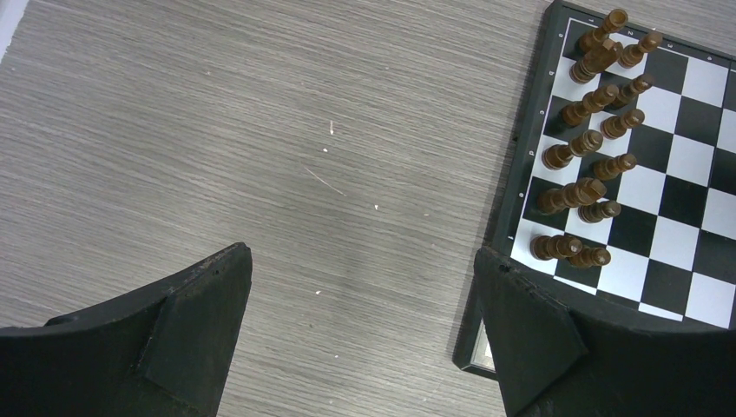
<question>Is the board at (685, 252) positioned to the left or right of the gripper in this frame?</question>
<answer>Right</answer>
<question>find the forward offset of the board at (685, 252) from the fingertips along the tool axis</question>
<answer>Roughly 6.3 centimetres</answer>
